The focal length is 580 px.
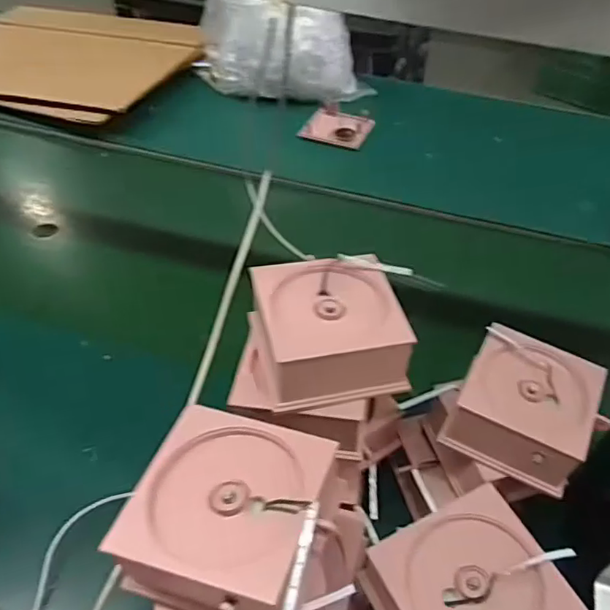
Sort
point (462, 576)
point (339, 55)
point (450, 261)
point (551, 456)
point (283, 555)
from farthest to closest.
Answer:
point (339, 55) → point (450, 261) → point (551, 456) → point (462, 576) → point (283, 555)

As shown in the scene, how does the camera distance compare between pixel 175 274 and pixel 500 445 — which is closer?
pixel 500 445

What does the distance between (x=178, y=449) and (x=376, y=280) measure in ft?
0.661

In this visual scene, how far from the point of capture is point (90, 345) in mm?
715

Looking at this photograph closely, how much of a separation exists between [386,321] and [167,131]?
0.772m

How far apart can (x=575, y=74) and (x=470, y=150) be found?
1042 millimetres

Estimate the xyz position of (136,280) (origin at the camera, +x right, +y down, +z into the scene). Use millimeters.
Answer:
(-217, -30, 786)

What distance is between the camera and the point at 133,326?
0.755m

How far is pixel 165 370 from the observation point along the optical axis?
2.485 ft

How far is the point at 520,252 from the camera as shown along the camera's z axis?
0.886 m

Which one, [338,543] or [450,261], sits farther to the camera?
[450,261]

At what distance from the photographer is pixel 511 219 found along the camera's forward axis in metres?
0.924

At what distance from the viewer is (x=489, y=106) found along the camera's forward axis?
941 mm

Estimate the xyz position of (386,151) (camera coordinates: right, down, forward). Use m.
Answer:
(0.146, -0.269, 1.042)

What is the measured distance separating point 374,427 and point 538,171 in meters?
0.586

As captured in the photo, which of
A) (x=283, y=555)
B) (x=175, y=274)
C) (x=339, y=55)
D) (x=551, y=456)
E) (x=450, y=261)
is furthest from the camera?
(x=339, y=55)

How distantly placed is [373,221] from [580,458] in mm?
707

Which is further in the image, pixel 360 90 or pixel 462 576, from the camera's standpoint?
pixel 360 90

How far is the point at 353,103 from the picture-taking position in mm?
1093

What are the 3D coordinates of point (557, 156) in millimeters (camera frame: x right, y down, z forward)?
(376, -220, 849)

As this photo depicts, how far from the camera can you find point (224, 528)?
0.325 metres

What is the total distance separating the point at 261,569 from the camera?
0.303m

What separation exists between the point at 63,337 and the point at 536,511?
560 millimetres
